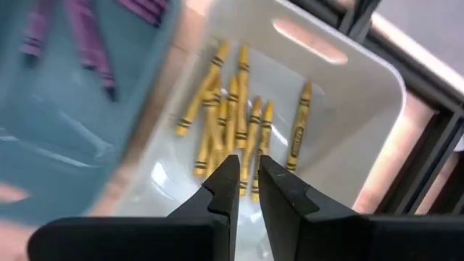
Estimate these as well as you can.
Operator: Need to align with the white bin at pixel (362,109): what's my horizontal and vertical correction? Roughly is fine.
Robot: right: 9 cm, then up: 1 cm
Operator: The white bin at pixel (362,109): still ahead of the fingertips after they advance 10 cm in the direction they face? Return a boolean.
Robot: false
